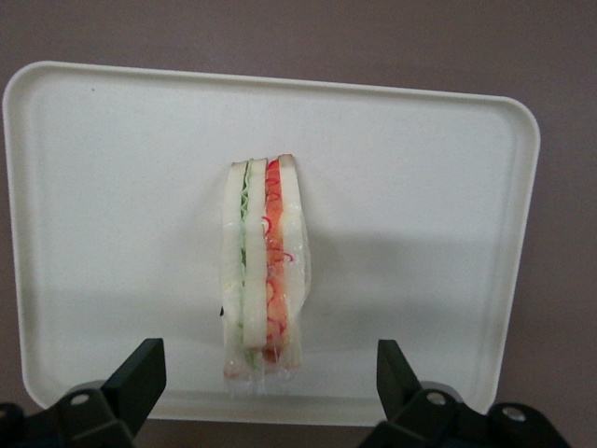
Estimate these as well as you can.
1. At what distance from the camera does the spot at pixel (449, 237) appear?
27.5 cm.
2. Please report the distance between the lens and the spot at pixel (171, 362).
28.6 cm.
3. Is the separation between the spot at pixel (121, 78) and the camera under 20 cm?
No.
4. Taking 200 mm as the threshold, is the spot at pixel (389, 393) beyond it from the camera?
No.
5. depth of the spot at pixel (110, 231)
26.7 cm.
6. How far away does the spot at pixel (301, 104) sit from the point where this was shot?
25.6 cm.
